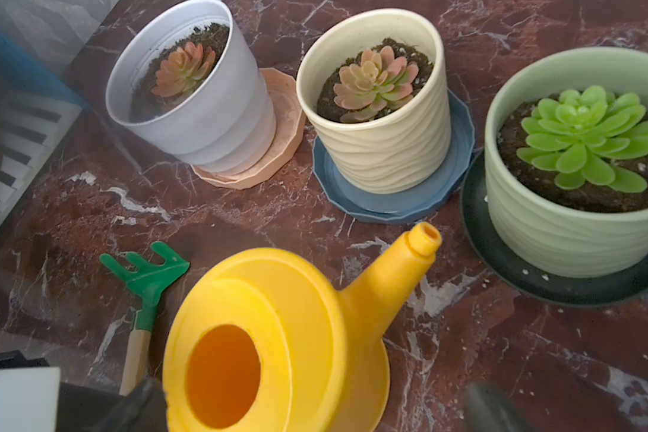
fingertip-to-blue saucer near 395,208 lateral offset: 2.5in right
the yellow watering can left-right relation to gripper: Left
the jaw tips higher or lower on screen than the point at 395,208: Lower
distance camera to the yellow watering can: 6.9in
